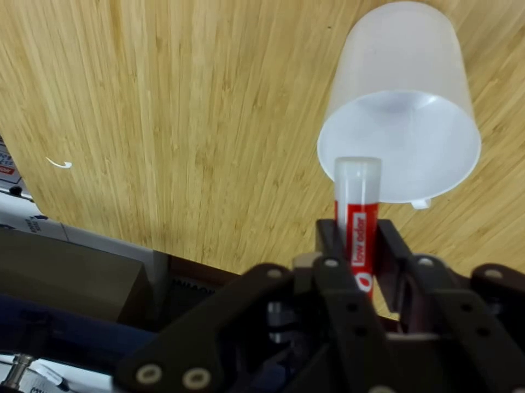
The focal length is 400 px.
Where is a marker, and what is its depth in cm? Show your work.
Location: (356, 170)
Edge pixels: (337, 225), (375, 227)
Apparent span = √((375 - 337)² + (227 - 225)²) = 38 px
True span ≈ 1.5 cm
Depth = focal length · true span / apparent span = 400 · 1.5 / 38 = 15.8 cm
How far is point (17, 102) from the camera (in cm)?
34.0
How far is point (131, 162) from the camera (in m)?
0.374
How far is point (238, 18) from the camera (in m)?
0.245
